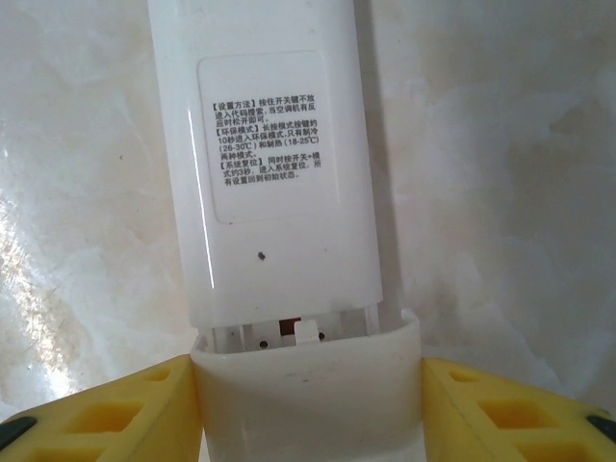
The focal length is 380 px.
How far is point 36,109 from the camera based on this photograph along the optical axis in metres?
0.10

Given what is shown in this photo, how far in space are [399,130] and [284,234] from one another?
2.03 inches

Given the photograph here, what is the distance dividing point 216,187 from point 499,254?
0.09m

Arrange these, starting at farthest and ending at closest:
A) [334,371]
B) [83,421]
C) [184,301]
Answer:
[184,301]
[334,371]
[83,421]

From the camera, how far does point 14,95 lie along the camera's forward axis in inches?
4.06

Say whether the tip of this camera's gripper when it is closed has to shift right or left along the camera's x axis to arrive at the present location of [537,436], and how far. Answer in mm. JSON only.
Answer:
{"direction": "right", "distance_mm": 35}

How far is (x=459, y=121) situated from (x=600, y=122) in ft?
0.17

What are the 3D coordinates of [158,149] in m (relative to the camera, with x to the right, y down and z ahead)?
(-0.043, -0.025, 0.109)

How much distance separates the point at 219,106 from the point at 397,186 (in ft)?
0.19

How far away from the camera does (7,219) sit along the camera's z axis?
0.343 feet

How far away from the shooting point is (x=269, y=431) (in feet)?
0.30

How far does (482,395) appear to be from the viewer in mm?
71

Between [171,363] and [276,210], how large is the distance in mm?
44

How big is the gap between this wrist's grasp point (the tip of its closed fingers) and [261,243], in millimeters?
35

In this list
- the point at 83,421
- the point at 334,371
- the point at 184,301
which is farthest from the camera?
the point at 184,301

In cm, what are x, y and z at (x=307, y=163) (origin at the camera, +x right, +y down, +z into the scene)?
(0.0, -1.8, 9.6)

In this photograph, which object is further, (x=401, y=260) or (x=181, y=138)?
(x=401, y=260)

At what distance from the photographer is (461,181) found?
0.12 metres

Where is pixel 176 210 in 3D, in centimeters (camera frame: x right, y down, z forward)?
(-3.4, -0.6, 9.6)

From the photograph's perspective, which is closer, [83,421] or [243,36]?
[83,421]

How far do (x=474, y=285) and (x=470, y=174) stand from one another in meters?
0.04

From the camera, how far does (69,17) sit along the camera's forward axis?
0.340 ft

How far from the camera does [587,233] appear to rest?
127 mm

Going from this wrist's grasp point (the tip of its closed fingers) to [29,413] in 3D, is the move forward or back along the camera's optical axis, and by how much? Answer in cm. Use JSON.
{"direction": "back", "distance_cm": 2.8}

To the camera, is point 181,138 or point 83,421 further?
point 181,138

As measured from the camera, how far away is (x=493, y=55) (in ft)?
0.39

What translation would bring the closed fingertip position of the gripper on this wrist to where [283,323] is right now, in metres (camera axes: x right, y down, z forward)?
(-0.007, -0.012, 0.007)
